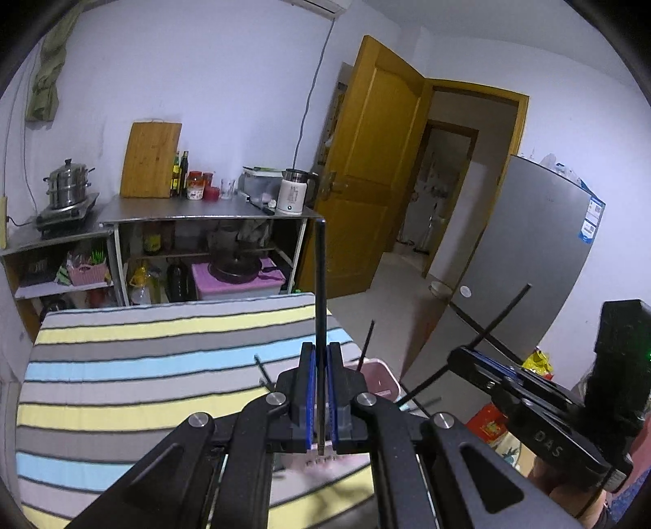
**Let me check the distance from the striped tablecloth near (142, 366) to the point at (382, 304). (in m) Answer in a sentence.**
The 3D distance between the striped tablecloth near (142, 366) and the point at (382, 304) comes to 2.0 meters.

**Identify whichever of the grey fridge near (529, 252) and the point at (158, 401) lies farther from the camera. Answer in a sentence.**
Between the grey fridge near (529, 252) and the point at (158, 401), the object deeper in the scene is the grey fridge near (529, 252).

**quick check: the point at (219, 290) or the striped tablecloth near (142, 366) closer to cam? Answer in a sentence.**
In this photo, of the point at (219, 290) and the striped tablecloth near (142, 366), the one closer to the camera is the striped tablecloth near (142, 366).

**Not the pixel distance, the real one: how far is the grey fridge near (529, 252) from the yellow door near (366, 171)? (in m) Answer in a sentence.**
As the crow flies, the grey fridge near (529, 252) to the yellow door near (366, 171) is 1.1 meters.

**how much deeper in the frame is the point at (350, 291) than the yellow door near (366, 171)
(in m) Answer in a sentence.**
The point at (350, 291) is more remote from the camera than the yellow door near (366, 171) by 0.6 meters.

